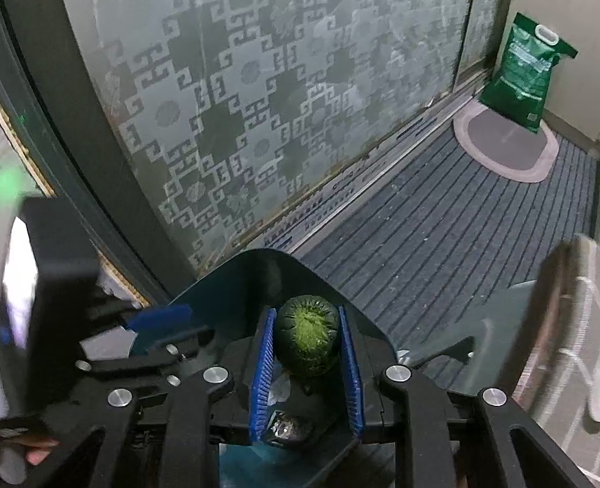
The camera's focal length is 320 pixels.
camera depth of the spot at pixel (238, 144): 0.39m
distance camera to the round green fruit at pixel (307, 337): 0.11m
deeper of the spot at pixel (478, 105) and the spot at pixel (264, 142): The spot at pixel (478, 105)
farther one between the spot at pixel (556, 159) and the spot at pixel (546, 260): The spot at pixel (556, 159)
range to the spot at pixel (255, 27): 0.29m
